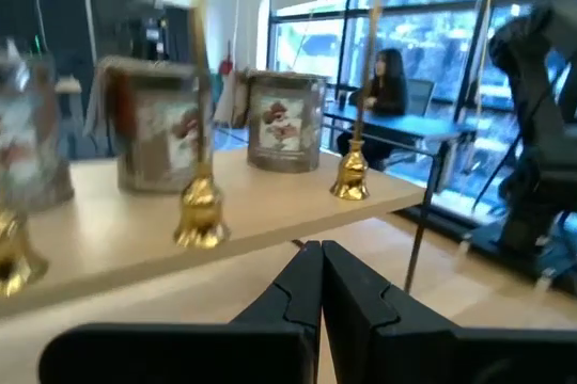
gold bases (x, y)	(201, 213)
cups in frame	yes
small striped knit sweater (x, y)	small striped knit sweater not visible
